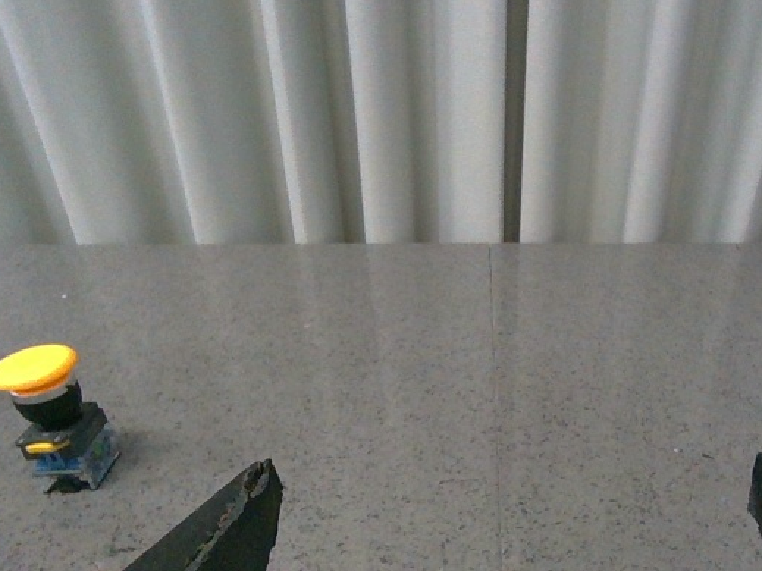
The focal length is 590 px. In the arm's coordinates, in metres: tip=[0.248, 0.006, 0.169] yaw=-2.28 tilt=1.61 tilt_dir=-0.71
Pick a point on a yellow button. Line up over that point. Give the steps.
Yellow button: at (47, 417)
Spot straight below the gripper: below the image
Error right in the image ~ -0.220 m
Error up in the image ~ 0.168 m
Image right, in the arm's axes = (cos(yaw), sin(yaw)) = (cos(-2.28), sin(-2.28)) = (-0.651, -0.759)
Image up, in the arm's axes = (-sin(yaw), cos(yaw)) = (0.759, -0.651)
Move = error right * image right + error up * image up = -0.220 * (-0.651, -0.759) + 0.168 * (0.759, -0.651) = (0.271, 0.058) m
Goal = tip + move = (0.248, 0.006) + (0.271, 0.058) = (0.519, 0.064) m
Distance to move = sqrt(0.271**2 + 0.058**2) = 0.277 m
Lined up before moving (within 0.02 m)? 0.277 >= 0.02, so no
